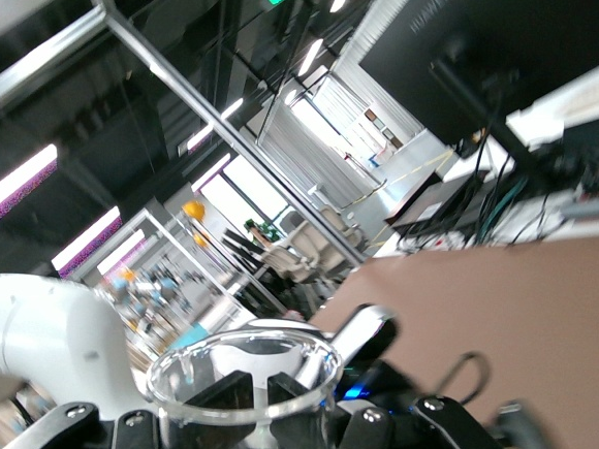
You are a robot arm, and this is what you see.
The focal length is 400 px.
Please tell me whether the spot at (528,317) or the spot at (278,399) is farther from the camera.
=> The spot at (528,317)
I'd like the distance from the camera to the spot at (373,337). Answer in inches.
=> 12.7 inches
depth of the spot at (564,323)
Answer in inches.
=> 18.7 inches
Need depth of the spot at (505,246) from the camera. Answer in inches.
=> 28.4 inches
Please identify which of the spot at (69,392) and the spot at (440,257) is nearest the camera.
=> The spot at (69,392)
